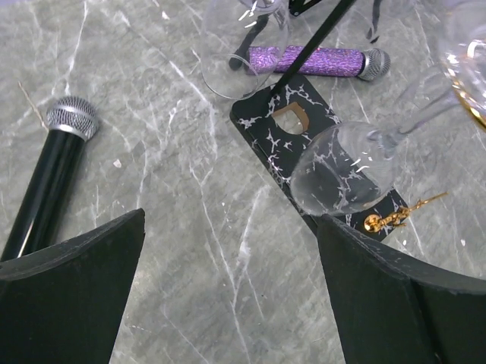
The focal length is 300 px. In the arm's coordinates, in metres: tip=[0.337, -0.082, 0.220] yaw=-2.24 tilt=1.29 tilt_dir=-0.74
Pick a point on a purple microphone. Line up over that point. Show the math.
Purple microphone: pixel (368, 64)
Going straight down, the gripper lands at: (196, 269)
Error right in the picture ≈ 0.246 m
Error up in the picture ≈ 0.319 m
Picture right, in the arm's axes = (cos(yaw), sin(yaw)) = (cos(-2.24), sin(-2.24)) = (-0.620, -0.784)
Picture up, in the arm's axes = (-sin(yaw), cos(yaw)) = (0.784, -0.620)
Move = error right × picture right + error up × picture up = 0.246 × (-0.620, -0.784) + 0.319 × (0.784, -0.620) = (0.098, -0.391) m
New position = tip + move = (0.337, -0.082) + (0.098, -0.391) = (0.435, -0.473) m
Length of the move = √(0.098² + (-0.391)²) = 0.403 m
Lined up to begin with (within 0.02 m)? 0.403 ≥ 0.02, so no
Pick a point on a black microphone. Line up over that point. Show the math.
Black microphone: pixel (73, 123)
Going straight down, the gripper lands at: (196, 269)
Error right in the picture ≈ -0.145 m
Error up in the picture ≈ 0.137 m
Picture right, in the arm's axes = (cos(yaw), sin(yaw)) = (cos(-2.24), sin(-2.24)) = (-0.620, -0.784)
Picture up, in the arm's axes = (-sin(yaw), cos(yaw)) = (0.784, -0.620)
Move = error right × picture right + error up × picture up = -0.145 × (-0.620, -0.784) + 0.137 × (0.784, -0.620) = (0.197, 0.029) m
New position = tip + move = (0.337, -0.082) + (0.197, 0.029) = (0.534, -0.053) m
Length of the move = √(0.197² + 0.029²) = 0.199 m
Lined up to begin with (within 0.02 m)? 0.199 ≥ 0.02, so no
